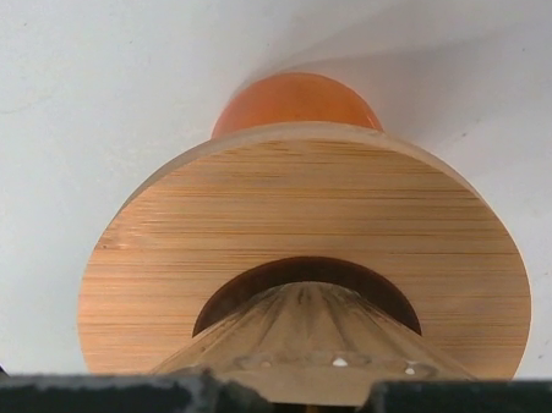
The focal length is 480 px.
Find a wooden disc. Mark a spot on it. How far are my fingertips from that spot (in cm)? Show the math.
Where the fingertips would meet: pixel (310, 292), depth ≈ 14.9 cm
Wooden disc: pixel (252, 198), depth ≈ 10.7 cm
Ahead = object depth - fingertip depth = 10.7 - 14.9 = -4.2 cm
Right of the fingertips ≈ -1.2 cm
Down from the fingertips ≈ -2.6 cm
Straight-line distance = √(ahead² + right² + down²) = √((-4.2)² + (-1.2)² + (-2.6)²) = 5.1 cm
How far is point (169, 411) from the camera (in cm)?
3.3
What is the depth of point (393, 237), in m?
0.11
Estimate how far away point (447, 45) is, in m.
0.23
